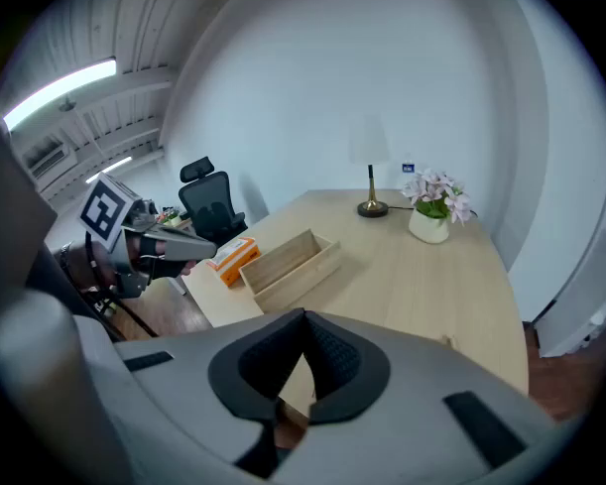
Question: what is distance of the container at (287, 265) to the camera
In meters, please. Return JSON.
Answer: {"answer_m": 0.410}

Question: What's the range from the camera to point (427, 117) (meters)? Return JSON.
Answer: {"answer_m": 0.448}

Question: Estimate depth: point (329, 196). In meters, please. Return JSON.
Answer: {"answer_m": 0.864}

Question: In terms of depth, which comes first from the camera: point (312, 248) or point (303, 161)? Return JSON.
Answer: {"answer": "point (312, 248)"}

